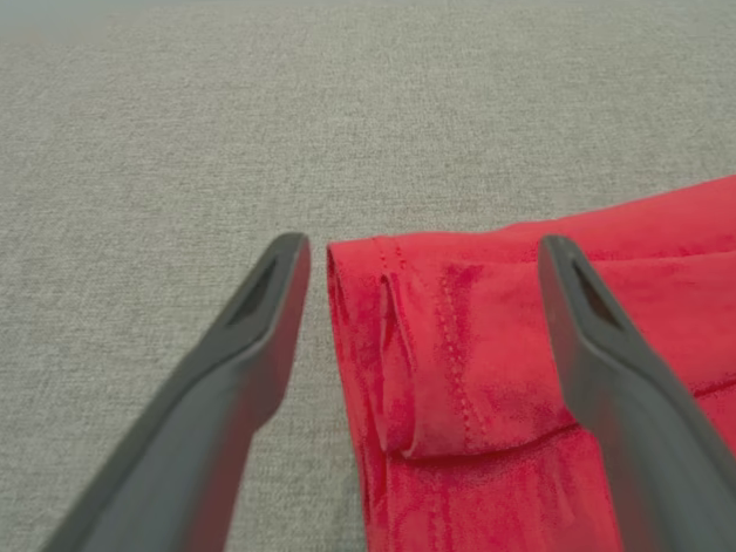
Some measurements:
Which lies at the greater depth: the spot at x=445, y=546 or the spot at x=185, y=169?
The spot at x=185, y=169.
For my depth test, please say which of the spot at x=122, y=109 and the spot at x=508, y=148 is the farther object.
The spot at x=122, y=109.
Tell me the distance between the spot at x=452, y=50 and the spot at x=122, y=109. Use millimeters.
Approx. 168 millimetres.
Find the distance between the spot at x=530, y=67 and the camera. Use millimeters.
Approx. 271 millimetres.
